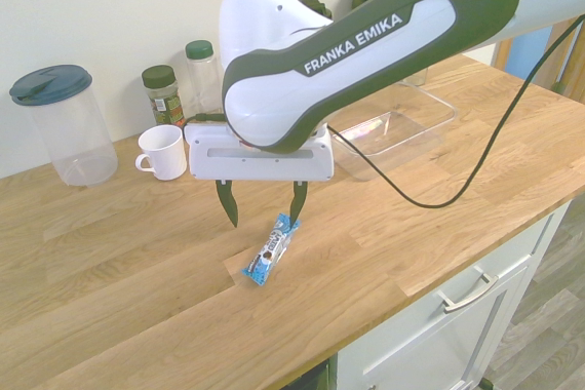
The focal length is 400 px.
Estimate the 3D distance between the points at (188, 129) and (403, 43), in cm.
33.9
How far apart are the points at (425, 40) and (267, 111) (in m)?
0.135
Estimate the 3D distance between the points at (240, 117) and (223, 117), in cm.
17.6
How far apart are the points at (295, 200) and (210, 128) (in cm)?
16.1
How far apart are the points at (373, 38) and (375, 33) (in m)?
0.004
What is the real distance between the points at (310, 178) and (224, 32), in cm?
22.7
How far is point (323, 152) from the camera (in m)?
0.523
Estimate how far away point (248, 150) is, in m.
0.537
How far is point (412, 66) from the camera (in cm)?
27.9
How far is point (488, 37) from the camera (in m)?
0.264
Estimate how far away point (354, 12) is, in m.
0.285
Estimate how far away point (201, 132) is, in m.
0.525
